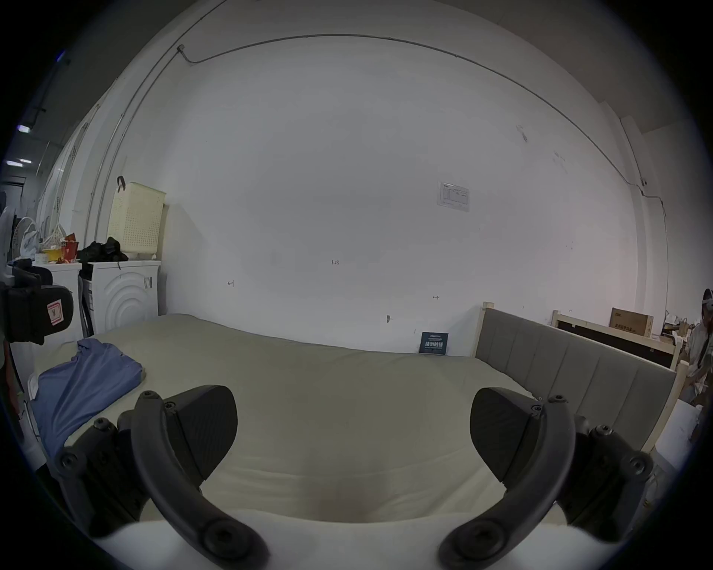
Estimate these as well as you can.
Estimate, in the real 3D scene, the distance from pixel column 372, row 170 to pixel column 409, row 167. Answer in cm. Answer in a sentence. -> Between pixel column 372, row 170 and pixel column 409, row 167, the distance is 22.7 cm.
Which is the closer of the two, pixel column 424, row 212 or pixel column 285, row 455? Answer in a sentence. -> Pixel column 424, row 212 and pixel column 285, row 455 differ in depth, and the closer of them is pixel column 285, row 455.
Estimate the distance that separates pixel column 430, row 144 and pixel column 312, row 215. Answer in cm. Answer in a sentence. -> Going straight from pixel column 430, row 144 to pixel column 312, row 215 covers 89.5 cm.
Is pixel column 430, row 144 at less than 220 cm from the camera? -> Yes
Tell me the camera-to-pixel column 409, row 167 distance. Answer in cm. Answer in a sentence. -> The camera sees pixel column 409, row 167 at a depth of 112.5 cm.
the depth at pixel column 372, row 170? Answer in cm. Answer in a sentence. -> The estimated depth of pixel column 372, row 170 from the camera is 112.3 cm.
